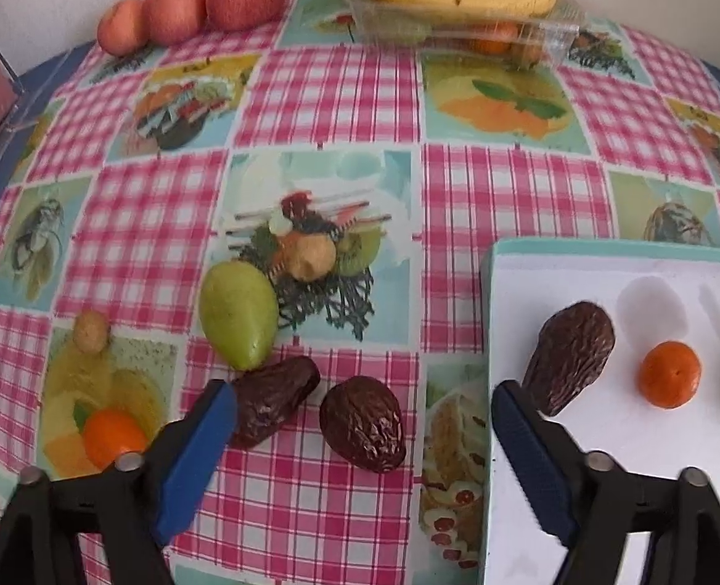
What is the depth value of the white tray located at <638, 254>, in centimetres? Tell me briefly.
The camera sees the white tray located at <638, 254> at a depth of 16.8 cm.

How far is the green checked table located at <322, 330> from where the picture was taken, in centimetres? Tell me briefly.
No green checked table in view, so I can't say.

